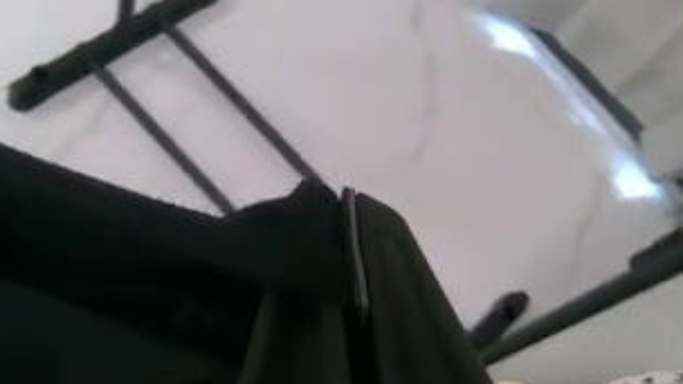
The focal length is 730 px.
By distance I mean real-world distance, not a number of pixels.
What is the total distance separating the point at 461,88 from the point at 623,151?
1.076 ft

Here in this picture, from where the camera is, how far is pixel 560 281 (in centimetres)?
123.7

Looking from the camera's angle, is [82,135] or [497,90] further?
[497,90]

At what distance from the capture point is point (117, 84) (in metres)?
1.109

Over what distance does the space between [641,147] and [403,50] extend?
0.465 meters

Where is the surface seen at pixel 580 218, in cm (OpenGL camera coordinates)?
(41.4, -4.9, -131.0)

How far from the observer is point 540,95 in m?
1.406

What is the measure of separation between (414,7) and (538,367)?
68.4 centimetres

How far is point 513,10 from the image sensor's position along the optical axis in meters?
1.408

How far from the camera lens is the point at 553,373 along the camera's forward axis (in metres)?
1.157

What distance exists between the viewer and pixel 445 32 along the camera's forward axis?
1396 millimetres

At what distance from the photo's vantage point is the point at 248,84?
1.201 m

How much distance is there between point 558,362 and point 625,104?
0.521m

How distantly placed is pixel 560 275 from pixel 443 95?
37.0 centimetres

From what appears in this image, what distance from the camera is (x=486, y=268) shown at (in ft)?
3.936

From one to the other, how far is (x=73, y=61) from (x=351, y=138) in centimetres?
45.5

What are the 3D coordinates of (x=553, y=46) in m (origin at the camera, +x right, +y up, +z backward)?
(0.398, 0.274, -1.438)

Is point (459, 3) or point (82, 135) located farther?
point (459, 3)

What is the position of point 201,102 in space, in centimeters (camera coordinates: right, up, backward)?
(-22.3, 14.1, -115.1)

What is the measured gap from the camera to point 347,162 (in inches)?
47.18

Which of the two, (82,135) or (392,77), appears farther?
(392,77)
